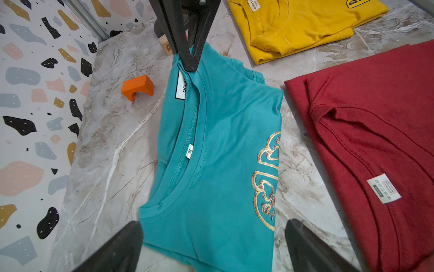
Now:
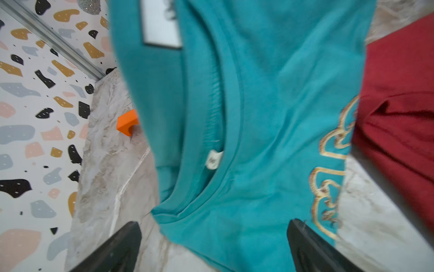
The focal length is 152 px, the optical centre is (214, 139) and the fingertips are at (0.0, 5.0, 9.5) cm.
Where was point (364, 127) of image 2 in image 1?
[317, 125]
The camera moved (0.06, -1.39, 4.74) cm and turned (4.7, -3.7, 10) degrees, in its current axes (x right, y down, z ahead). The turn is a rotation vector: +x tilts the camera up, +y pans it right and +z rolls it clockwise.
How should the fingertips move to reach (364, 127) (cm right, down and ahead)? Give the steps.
Same point in image 1: (317, 125)
Lens distortion: small
With the camera's turn undone = (317, 125) rotated by (-4.7, 3.7, -10) degrees = (328, 118)
Parallax in x = 328 − 364 = -36 px
Pixels from centre = 328 − 214 = 114 px
Depth = (focal length × move right − pixels from centre × move ahead) / parallax = (152 × 0.06 − 114 × 4.74) / (-36) = (9.12 − 540.36) / (-36) = -531.24 / (-36) = 14.8 cm
Right of the camera = (x − centre x) × depth / focal length = (364 − 214) × 14.8 / 152 = 14.6 cm
Down from the camera = (y − centre y) × depth / focal length = (127 − 139) × 14.8 / 152 = -1.2 cm
From the fingertips = (right, down, depth) − fingertips = (14.6, -1.2, 14.8) − (0.0, 5.0, 9.5) = (14.6, -6.2, 5.3) cm
Between the fingers? no
